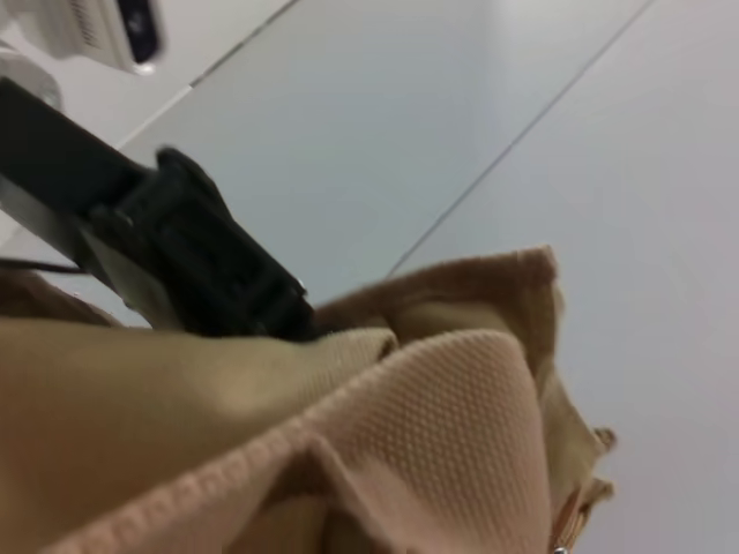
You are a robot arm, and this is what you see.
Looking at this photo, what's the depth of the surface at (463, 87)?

roughly 822 millimeters

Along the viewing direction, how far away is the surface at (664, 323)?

roughly 607 millimeters

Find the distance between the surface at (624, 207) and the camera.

roughly 680 millimeters

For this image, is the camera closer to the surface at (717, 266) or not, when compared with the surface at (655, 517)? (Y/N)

N

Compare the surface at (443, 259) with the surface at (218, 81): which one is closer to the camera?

the surface at (443, 259)

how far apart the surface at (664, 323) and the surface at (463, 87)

roughly 370 millimeters

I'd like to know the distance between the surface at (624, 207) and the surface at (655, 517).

roughly 292 millimeters

